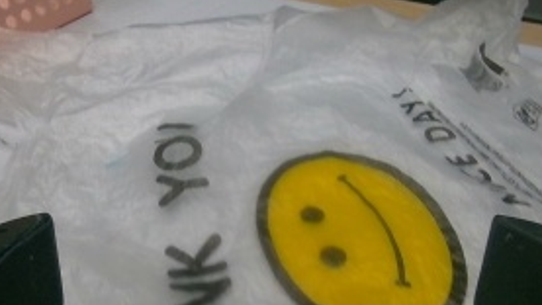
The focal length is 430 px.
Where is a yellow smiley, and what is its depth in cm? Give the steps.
Position in the image: (361, 243)
Endpoints: (257, 213), (465, 275)
Size in pixels = sqrt((465 - 257)**2 + (275 - 213)**2) = 217 px
Real size ~ 9.7 cm
Depth = focal length * real size / size in pixels = 430 * 9.7 / 217 = 19.2 cm
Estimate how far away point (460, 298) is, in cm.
17.4
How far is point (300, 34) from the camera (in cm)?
32.9
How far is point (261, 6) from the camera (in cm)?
39.8
